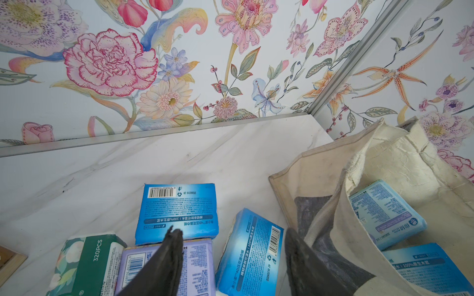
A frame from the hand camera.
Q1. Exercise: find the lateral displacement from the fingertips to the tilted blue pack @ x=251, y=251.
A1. right by 2.9cm

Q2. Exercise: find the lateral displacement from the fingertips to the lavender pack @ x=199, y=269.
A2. left by 5.6cm

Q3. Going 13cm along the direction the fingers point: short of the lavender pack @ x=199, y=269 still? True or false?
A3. false

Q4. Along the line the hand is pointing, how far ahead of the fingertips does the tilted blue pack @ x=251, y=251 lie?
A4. 11.5cm

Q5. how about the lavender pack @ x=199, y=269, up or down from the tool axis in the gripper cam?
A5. down

